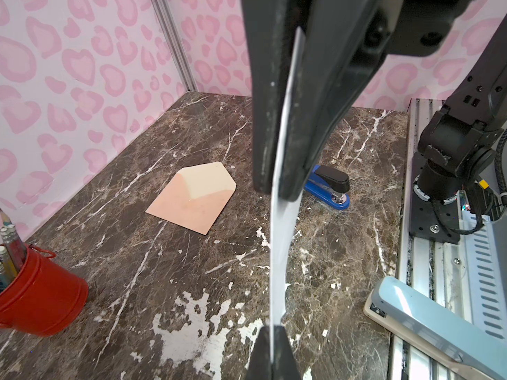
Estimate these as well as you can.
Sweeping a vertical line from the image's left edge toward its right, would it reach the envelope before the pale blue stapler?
yes
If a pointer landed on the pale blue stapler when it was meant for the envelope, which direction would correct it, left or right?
left
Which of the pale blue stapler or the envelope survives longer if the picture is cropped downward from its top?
the pale blue stapler
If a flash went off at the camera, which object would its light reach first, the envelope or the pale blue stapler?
the pale blue stapler
